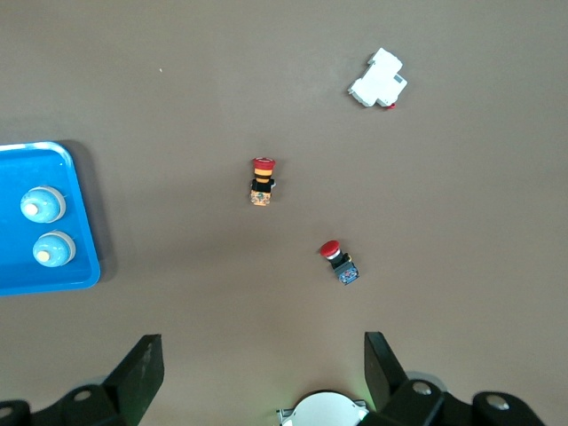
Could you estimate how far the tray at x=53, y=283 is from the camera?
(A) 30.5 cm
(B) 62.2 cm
B
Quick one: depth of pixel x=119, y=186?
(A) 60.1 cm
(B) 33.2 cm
A
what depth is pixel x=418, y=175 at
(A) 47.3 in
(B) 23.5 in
B
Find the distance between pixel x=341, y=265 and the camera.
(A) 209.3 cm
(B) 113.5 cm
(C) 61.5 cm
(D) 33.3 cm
C
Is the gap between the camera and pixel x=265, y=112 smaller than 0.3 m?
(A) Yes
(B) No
B
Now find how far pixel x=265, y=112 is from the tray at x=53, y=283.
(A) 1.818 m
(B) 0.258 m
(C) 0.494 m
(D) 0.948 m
C
